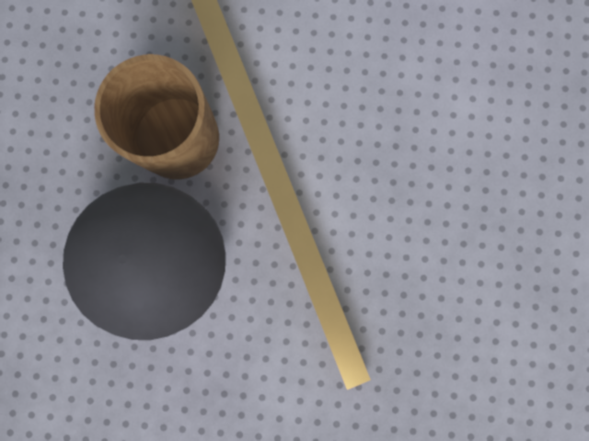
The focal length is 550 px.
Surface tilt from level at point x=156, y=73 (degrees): 89°
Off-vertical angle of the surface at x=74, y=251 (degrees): 49°
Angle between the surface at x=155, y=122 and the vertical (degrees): 90°
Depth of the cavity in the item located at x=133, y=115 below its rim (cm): 4.8 cm
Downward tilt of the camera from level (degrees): 85°
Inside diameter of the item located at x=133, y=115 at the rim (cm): 4.0 cm
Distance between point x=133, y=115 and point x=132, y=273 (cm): 9.1 cm
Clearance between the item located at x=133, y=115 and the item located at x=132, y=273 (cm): 0.6 cm
